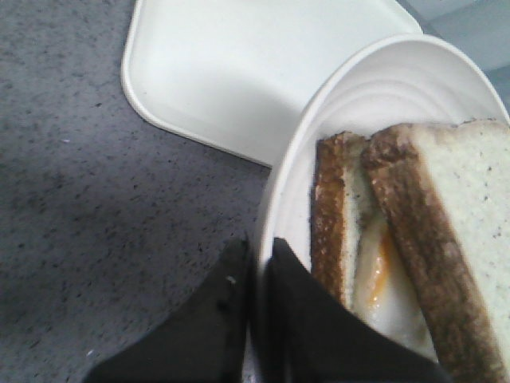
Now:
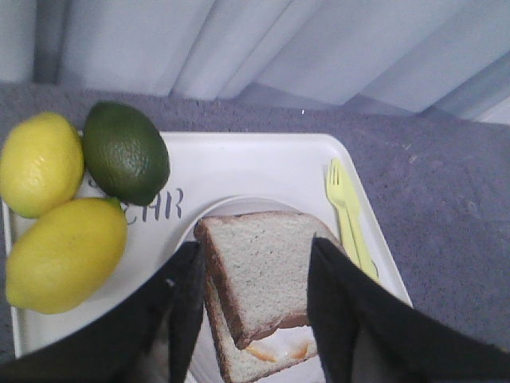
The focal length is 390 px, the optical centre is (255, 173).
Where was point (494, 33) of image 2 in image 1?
out of view
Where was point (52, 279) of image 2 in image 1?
out of view
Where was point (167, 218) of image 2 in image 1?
out of view
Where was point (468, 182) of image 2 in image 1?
hidden
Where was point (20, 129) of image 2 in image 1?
out of view
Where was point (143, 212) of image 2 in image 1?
out of view
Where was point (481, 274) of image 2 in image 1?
hidden
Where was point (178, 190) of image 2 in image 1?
out of view
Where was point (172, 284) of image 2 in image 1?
on the gripper
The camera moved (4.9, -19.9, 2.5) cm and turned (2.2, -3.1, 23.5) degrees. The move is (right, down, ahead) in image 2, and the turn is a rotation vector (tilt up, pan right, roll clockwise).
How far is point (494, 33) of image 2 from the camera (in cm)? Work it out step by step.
Same point in image 1: out of view, so can't triangulate
Estimated depth ≈ 52.7 cm
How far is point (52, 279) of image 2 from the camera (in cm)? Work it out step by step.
Same point in image 1: out of view, so can't triangulate
Estimated depth ≈ 24.5 cm
